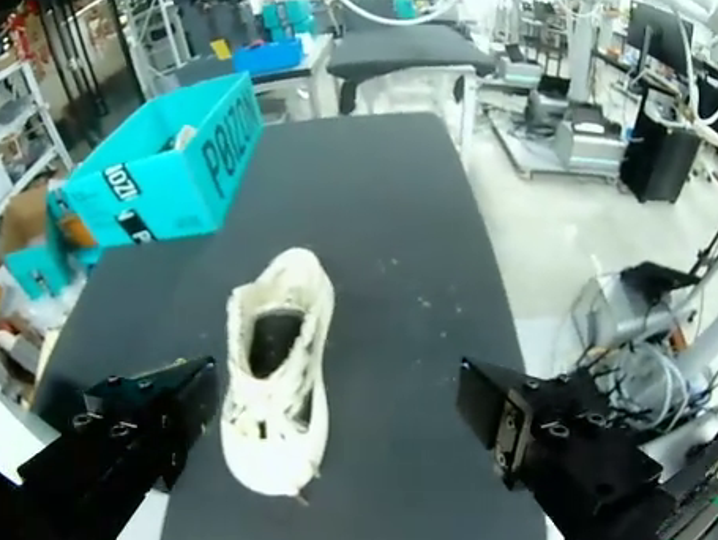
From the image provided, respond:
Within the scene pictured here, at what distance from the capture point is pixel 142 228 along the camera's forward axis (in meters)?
0.487

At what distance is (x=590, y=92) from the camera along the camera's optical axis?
4.884ft

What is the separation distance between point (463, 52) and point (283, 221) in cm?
124.0

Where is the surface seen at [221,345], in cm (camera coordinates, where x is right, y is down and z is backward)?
(-16.3, 9.2, -37.1)

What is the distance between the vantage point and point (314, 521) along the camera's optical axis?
23.7 centimetres

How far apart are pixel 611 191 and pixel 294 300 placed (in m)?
2.121

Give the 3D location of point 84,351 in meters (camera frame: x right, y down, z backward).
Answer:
(-0.411, 0.133, -0.368)

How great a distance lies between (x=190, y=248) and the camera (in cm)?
49.0

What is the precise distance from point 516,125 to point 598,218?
3.086ft

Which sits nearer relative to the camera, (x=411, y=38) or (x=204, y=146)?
(x=204, y=146)

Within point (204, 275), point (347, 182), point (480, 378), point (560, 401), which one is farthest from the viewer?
point (347, 182)

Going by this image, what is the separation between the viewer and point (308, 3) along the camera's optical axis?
1.590 m

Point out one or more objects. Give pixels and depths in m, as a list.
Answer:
- shoebox [161, 183]: 0.425 m

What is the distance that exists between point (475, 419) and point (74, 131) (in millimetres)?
2843

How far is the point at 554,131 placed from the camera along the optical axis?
1880 mm

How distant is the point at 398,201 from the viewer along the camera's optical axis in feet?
1.690

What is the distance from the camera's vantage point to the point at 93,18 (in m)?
1.940
